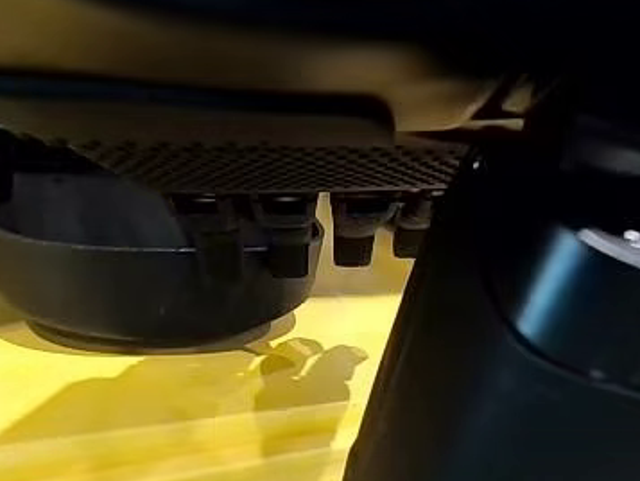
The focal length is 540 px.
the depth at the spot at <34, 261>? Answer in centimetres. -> It's about 17.6cm away.
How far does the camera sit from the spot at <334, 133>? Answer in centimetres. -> The spot at <334, 133> sits about 7.0cm away.
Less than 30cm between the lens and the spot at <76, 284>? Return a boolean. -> true
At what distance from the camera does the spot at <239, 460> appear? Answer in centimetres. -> It's roughly 14.6cm from the lens.
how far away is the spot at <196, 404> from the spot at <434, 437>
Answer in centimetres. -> approx 10.8cm
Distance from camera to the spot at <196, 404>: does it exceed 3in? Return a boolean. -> true
